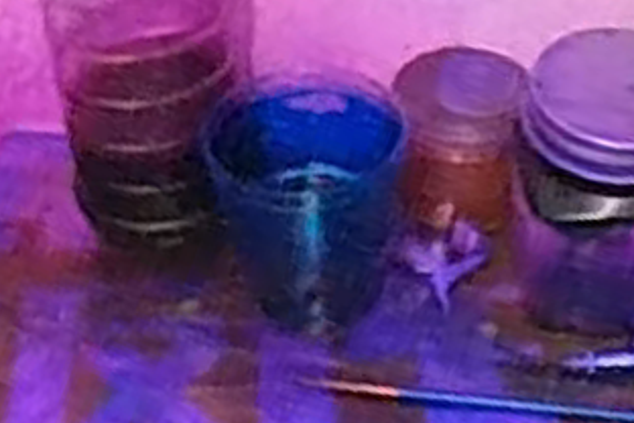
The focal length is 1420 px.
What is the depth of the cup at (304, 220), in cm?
55.8
